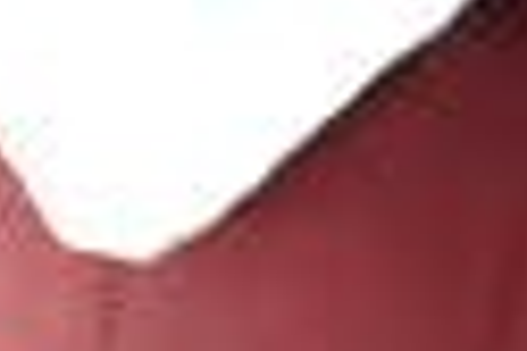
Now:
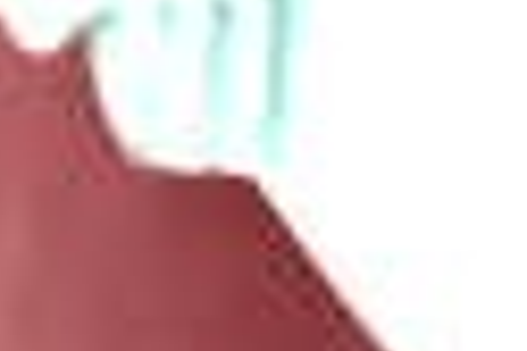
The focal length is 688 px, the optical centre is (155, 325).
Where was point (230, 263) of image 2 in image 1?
out of view
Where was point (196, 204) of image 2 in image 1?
out of view
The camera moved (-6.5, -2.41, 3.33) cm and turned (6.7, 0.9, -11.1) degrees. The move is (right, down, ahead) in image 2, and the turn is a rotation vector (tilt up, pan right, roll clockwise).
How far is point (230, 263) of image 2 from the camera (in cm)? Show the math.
Match in image 1: out of view, so can't triangulate
Estimated depth ≈ 15.6 cm
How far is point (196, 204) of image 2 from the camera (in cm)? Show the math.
Match in image 1: out of view, so can't triangulate
Estimated depth ≈ 15.9 cm
